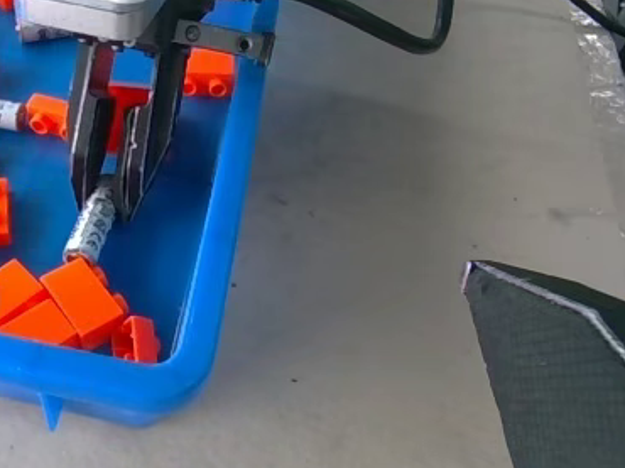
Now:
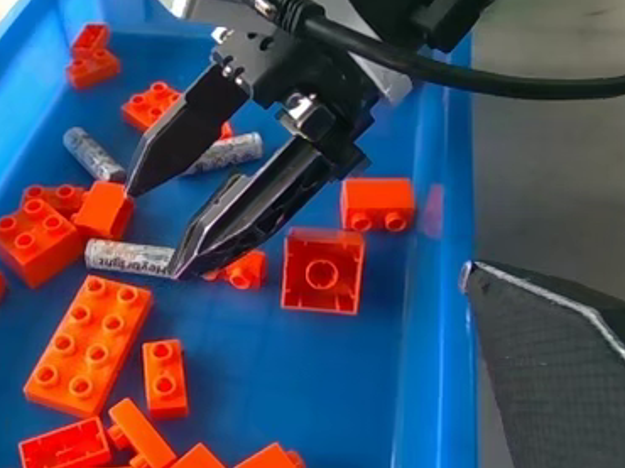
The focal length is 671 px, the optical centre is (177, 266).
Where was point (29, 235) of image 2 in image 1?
out of view
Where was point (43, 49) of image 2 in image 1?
out of view
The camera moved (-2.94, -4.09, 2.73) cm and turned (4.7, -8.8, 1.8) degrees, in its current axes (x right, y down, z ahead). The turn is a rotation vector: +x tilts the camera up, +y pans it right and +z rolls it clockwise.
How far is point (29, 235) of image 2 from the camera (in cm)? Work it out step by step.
In image 1: out of view, so can't triangulate
Estimated depth ≈ 28.8 cm
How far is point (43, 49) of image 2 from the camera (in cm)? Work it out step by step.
In image 1: out of view, so can't triangulate
Estimated depth ≈ 36.3 cm
